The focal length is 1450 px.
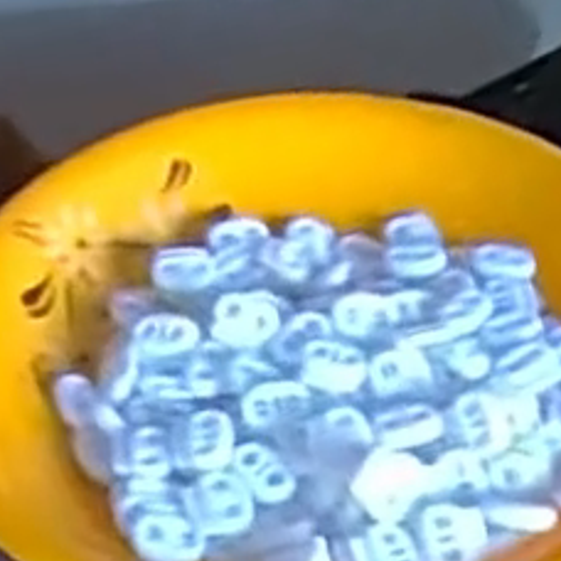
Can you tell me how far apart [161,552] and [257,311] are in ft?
0.309

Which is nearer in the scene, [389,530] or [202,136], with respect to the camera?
[389,530]

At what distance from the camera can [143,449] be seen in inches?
17.87

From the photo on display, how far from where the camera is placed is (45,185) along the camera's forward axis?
53.1 cm

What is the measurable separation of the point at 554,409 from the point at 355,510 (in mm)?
76

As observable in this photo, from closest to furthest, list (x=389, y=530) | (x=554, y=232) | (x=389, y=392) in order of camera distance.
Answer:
(x=389, y=530) < (x=389, y=392) < (x=554, y=232)

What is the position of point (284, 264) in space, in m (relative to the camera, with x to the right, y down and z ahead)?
(0.001, -0.006, 0.527)

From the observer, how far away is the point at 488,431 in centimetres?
43.8

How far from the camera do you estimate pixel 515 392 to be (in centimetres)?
45.8

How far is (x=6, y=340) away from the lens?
0.484 m

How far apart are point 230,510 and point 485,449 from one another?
0.258 feet

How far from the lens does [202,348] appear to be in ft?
1.578

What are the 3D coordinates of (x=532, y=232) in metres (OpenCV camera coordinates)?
(0.093, -0.018, 0.530)

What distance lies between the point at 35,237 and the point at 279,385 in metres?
0.113

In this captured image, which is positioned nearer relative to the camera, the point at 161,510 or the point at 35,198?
the point at 161,510

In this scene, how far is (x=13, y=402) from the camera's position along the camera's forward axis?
0.467 m

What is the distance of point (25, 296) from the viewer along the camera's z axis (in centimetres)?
50.6

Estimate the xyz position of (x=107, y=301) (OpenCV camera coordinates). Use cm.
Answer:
(-6.2, 0.8, 52.5)

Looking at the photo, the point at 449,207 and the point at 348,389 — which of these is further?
the point at 449,207

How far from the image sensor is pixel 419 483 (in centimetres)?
42.6

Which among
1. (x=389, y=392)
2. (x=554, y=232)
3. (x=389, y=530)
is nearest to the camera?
(x=389, y=530)

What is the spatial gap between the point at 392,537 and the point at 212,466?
61mm

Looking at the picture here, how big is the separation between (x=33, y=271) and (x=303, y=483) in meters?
0.135
